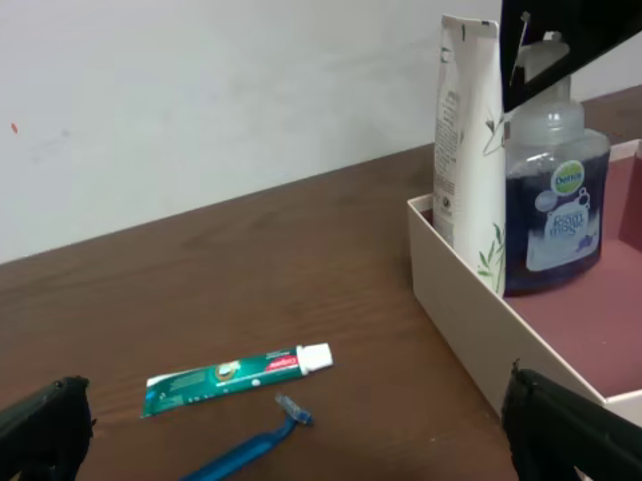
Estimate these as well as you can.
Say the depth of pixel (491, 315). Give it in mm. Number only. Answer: 237
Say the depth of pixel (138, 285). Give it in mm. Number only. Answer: 461
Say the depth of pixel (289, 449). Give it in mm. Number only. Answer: 271
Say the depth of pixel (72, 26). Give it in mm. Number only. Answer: 461
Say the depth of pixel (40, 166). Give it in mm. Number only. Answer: 520
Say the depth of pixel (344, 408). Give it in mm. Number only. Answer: 292
